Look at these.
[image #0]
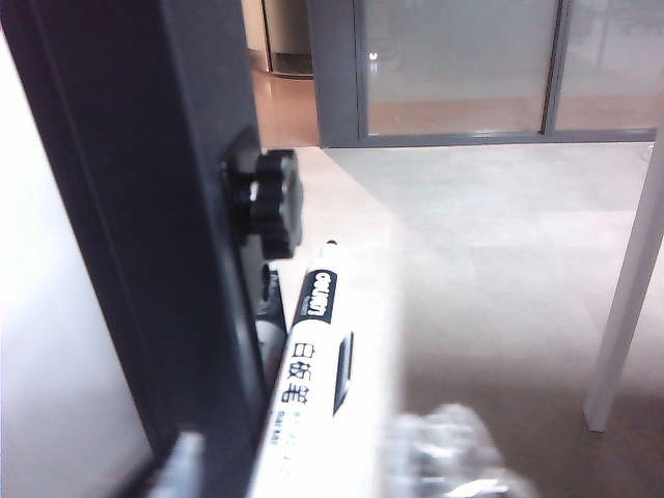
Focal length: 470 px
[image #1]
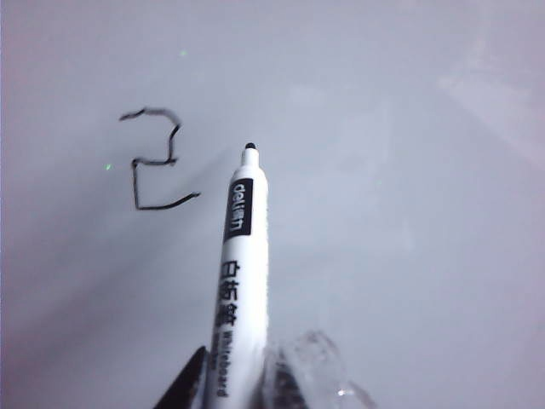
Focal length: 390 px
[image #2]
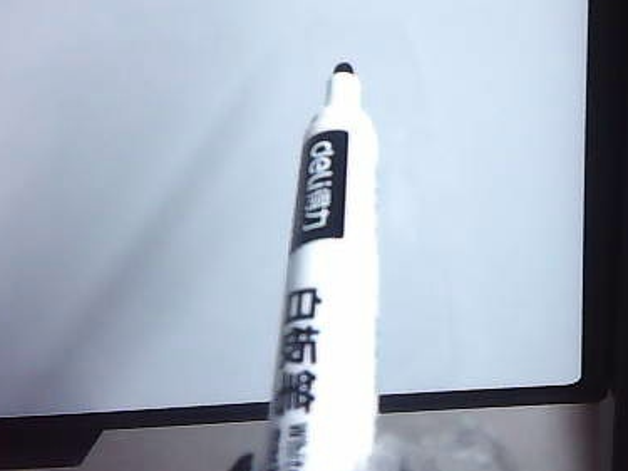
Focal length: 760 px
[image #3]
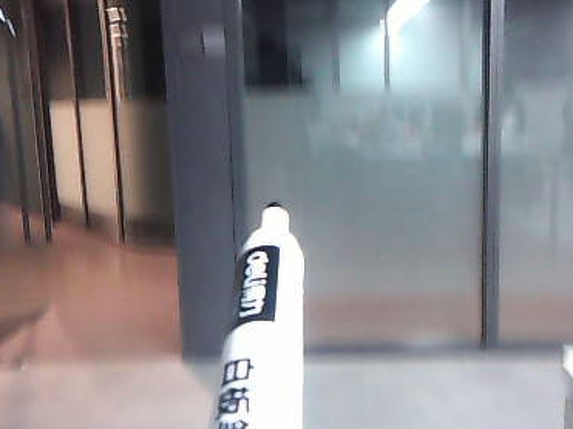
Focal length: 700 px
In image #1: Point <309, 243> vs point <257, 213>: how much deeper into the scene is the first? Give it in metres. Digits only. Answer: 0.11
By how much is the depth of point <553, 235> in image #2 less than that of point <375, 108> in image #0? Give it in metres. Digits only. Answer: 2.13
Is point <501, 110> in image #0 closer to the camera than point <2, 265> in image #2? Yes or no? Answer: no
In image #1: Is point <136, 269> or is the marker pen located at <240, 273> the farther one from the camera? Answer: point <136, 269>
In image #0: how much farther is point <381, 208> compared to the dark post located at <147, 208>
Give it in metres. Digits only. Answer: 1.98
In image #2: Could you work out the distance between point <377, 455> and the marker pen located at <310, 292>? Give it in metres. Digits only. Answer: 0.03
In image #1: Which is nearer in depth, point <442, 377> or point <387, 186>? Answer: point <387, 186>
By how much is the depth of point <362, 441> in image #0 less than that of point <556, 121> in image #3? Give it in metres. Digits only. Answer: 1.69
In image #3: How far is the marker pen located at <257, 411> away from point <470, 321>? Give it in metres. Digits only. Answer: 2.94
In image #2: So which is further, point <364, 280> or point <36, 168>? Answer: point <36, 168>
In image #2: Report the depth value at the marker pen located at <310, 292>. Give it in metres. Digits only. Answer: 0.12
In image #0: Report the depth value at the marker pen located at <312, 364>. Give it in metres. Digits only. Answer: 0.11
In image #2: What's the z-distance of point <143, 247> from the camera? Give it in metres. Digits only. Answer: 0.43
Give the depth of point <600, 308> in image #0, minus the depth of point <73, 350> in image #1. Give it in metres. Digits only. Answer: 1.12
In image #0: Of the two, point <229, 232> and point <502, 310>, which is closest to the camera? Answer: point <229, 232>
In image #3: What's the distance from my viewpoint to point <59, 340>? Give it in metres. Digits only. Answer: 3.26
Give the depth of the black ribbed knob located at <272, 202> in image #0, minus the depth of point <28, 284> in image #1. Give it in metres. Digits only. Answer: -0.20
